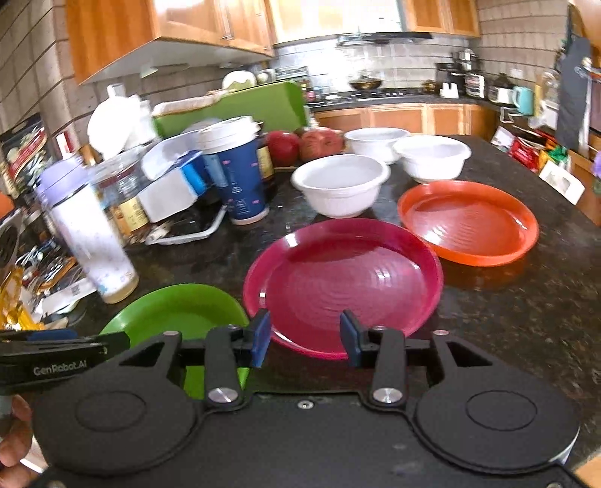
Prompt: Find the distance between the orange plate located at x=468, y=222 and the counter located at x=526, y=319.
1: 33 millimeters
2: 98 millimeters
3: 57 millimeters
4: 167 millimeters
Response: 4

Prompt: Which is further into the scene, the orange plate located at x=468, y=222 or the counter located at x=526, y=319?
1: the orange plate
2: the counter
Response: 1

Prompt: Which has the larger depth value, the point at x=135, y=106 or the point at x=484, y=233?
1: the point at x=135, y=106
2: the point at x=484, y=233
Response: 1

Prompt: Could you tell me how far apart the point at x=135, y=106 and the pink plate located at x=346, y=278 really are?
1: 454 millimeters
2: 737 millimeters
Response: 1

